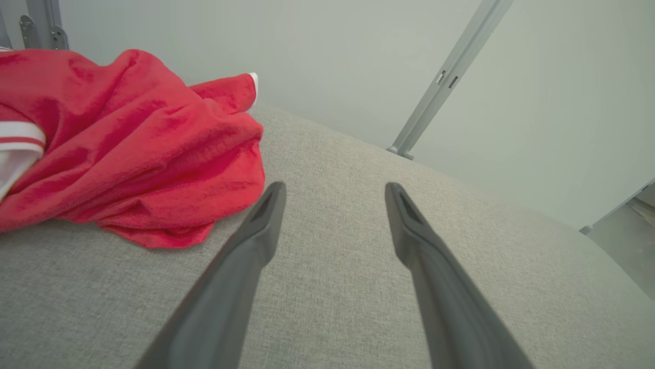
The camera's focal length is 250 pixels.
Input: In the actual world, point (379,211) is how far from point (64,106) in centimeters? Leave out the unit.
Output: 26.7
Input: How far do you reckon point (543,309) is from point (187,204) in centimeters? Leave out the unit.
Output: 36.0
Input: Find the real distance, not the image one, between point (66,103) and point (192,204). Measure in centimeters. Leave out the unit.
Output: 9.3
